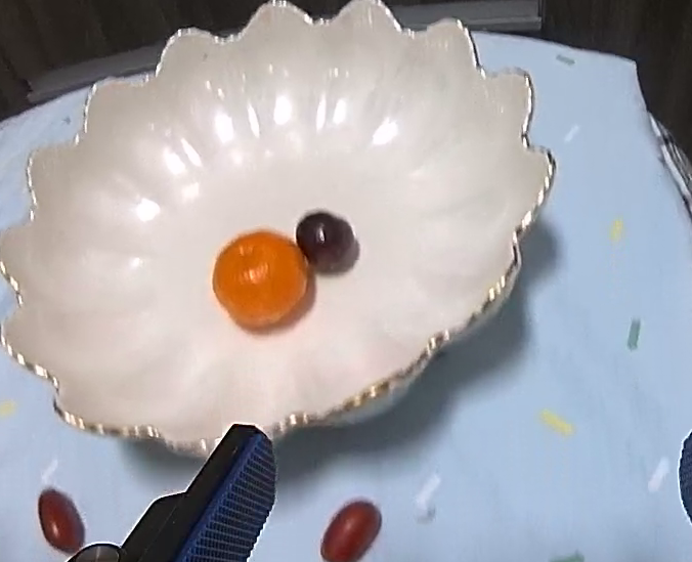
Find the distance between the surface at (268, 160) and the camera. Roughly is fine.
The surface at (268, 160) sits about 392 millimeters away.
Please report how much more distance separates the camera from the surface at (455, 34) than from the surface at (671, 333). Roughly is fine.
Around 69 millimeters deeper.
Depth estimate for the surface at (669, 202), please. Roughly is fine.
Its depth is about 306 millimeters.
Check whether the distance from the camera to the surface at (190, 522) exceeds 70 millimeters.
Yes
